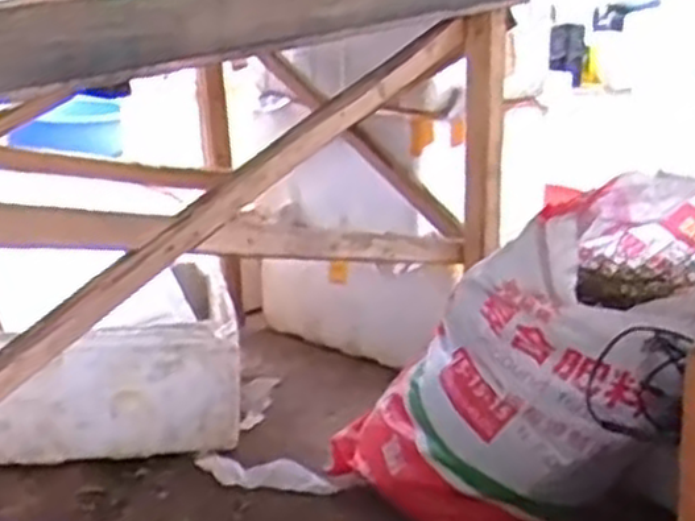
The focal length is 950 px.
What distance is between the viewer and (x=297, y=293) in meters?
2.174

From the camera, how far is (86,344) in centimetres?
163.4

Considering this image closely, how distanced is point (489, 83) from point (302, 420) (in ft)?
2.570

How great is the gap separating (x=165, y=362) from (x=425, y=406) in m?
0.487

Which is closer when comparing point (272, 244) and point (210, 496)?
point (272, 244)

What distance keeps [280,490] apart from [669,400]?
785 millimetres

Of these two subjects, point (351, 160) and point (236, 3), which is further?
point (351, 160)

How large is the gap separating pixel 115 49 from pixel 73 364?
0.745 m

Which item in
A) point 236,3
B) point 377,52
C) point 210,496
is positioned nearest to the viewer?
point 236,3

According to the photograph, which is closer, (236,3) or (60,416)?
(236,3)

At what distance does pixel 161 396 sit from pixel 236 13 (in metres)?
0.810

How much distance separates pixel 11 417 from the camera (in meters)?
1.653

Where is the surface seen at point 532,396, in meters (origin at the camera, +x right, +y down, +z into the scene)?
(0.255, 0.188, 1.349)

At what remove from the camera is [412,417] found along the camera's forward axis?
59.61 inches

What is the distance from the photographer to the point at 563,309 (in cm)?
126.5

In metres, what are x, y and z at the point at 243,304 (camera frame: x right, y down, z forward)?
(-0.257, 0.107, 2.345)

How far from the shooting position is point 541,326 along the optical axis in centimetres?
129.1

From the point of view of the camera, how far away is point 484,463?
142.6 centimetres

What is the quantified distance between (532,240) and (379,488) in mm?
502

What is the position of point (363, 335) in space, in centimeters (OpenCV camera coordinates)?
(3.4, 16.3, 207.9)

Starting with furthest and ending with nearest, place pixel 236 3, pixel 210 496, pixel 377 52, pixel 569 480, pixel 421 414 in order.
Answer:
pixel 377 52
pixel 210 496
pixel 421 414
pixel 569 480
pixel 236 3

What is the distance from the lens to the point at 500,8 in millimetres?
1605

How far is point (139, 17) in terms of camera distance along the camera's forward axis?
1.061 m
